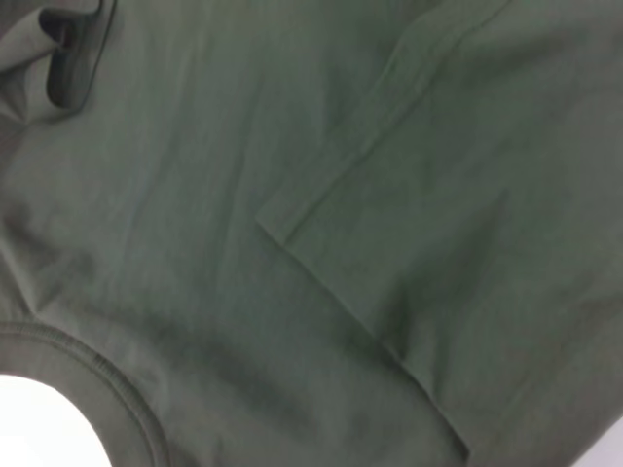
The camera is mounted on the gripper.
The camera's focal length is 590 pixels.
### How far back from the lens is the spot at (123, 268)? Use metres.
Looks like 0.296m.

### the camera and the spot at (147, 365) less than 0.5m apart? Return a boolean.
true

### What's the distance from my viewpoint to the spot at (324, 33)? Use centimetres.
It's 27.4cm away.

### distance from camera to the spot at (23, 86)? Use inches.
Looks like 13.9in.

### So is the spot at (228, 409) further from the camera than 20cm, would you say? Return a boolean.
true

